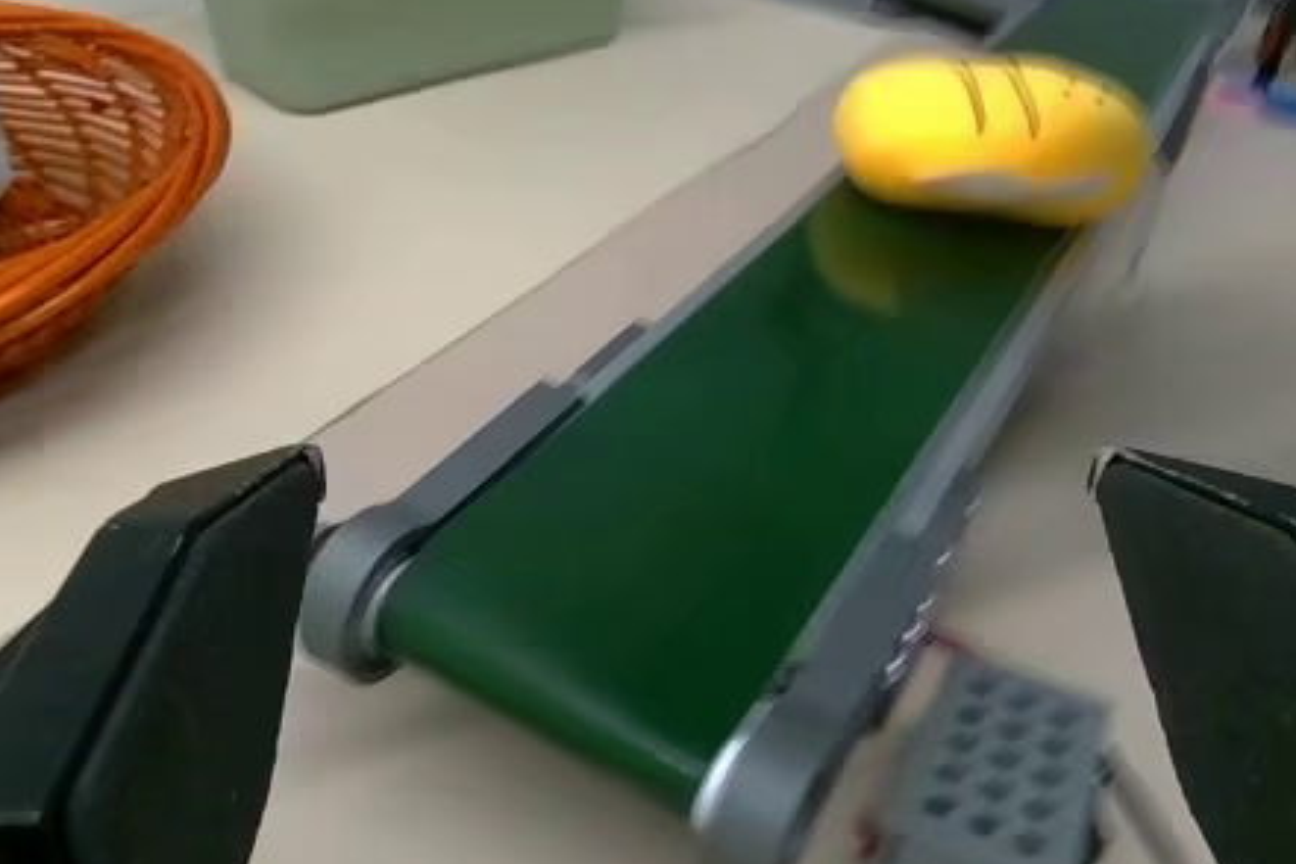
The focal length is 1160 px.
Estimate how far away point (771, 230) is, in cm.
36.8
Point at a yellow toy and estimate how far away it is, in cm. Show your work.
Position in the image: (988, 136)
Edges: (836, 112), (1151, 155)
Span in pixels = sqrt((1151 - 836)**2 + (155 - 112)**2) = 318 px
Real span ~ 9.9 cm
Depth = focal length * real span / span in pixels = 1160 * 9.9 / 318 = 36.1 cm
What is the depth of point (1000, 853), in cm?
23.0
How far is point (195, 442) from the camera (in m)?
0.36
